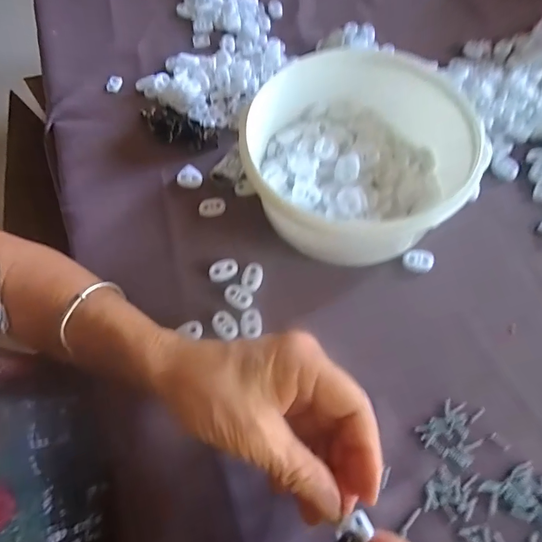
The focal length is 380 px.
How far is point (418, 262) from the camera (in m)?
0.293
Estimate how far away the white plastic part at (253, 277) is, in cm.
30.0
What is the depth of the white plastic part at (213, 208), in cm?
32.6
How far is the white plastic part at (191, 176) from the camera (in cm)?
33.9
